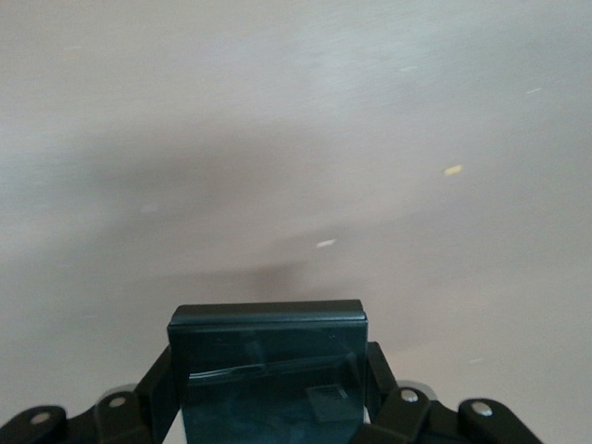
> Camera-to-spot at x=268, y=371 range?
12.9 cm.
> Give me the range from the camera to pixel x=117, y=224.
19.3 cm.
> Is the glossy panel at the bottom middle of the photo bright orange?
No, the glossy panel is a very dark teal, close to black.
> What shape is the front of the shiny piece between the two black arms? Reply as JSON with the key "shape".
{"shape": "roughly rectangular"}
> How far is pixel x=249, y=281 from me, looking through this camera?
20.9 cm.
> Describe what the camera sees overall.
A plain, pale grey surface with soft shadows and a few tiny light flecks fills most of the view. At the bottom edge there are black jointed parts with round silver fasteners, and a dark, glossy piece sits between them.
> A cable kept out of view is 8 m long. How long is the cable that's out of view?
The cable is 8 m long.
